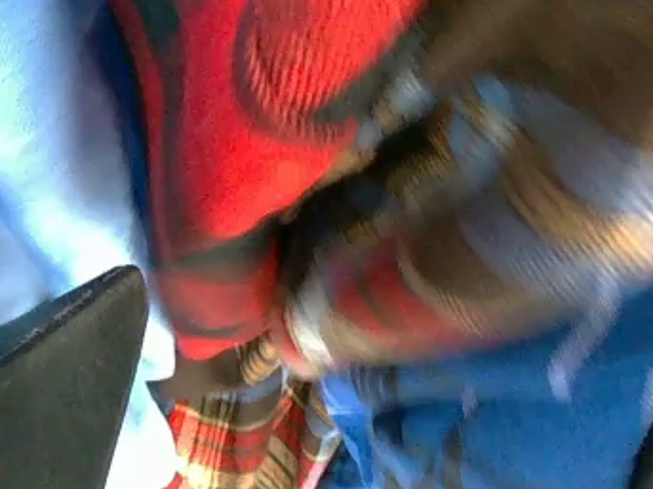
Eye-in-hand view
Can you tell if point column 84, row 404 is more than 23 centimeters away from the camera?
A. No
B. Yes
A. No
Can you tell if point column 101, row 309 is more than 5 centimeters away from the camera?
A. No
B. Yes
B. Yes
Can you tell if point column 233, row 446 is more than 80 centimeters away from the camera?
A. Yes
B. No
B. No
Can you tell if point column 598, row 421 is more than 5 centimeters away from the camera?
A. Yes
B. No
A. Yes
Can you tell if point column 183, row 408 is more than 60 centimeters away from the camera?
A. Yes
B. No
B. No
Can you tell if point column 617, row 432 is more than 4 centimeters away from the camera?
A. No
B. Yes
B. Yes
